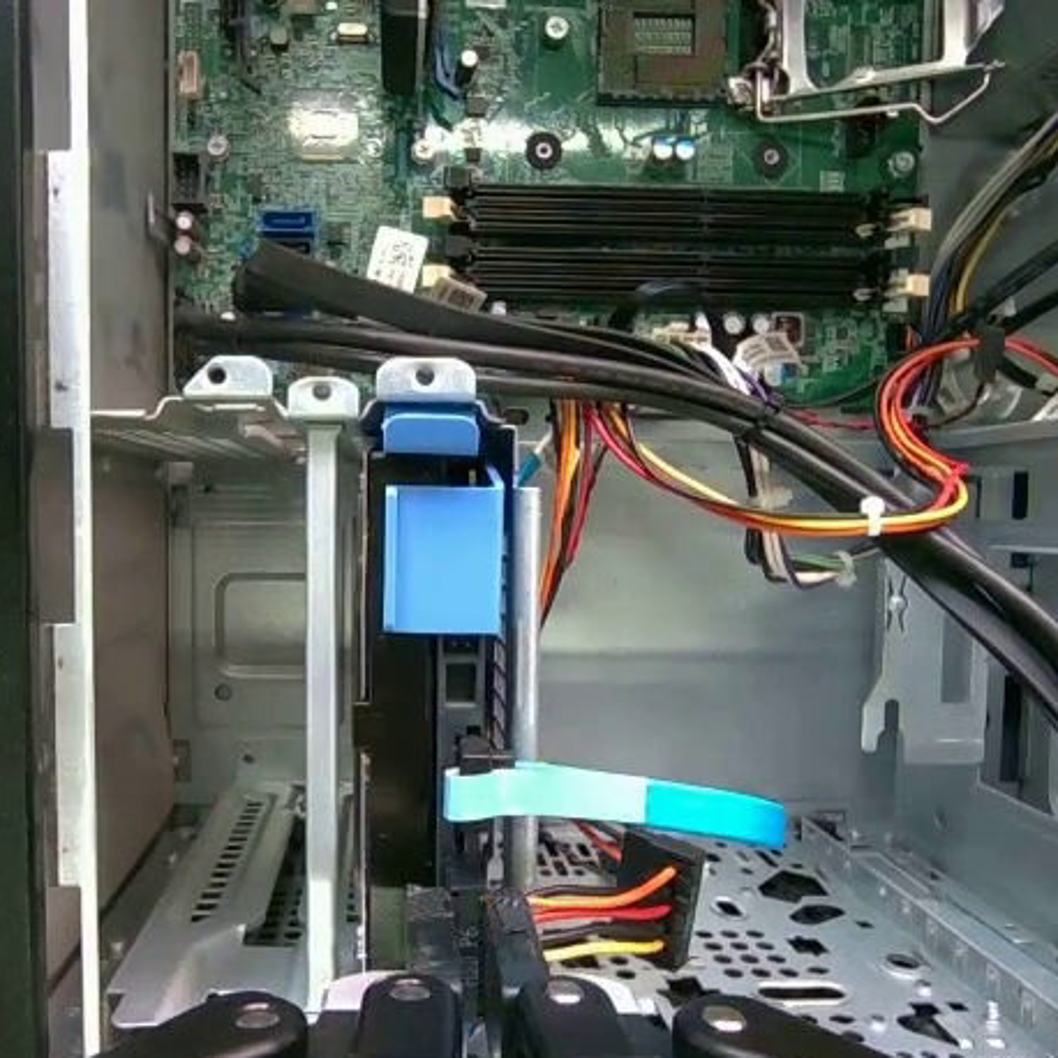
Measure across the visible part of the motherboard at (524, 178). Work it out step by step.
Actual span: about 23.0 cm
Endpoints: (171, 150), (884, 208)
Span in pixels = sqrt((884 - 171)^2 + (208 - 150)^2) = 715 px
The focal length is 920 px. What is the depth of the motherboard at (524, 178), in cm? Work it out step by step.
Distance from the camera = focal length * actual span / span in pixels = 920 * 23.0 / 715 = 29.6 cm
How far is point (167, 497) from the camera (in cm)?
31.0
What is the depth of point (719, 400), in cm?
24.0
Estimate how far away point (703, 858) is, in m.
0.179
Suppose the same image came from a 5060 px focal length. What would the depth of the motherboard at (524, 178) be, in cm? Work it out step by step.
Distance from the camera = focal length * actual span / span in pixels = 5060 * 23.0 / 715 = 162.8 cm
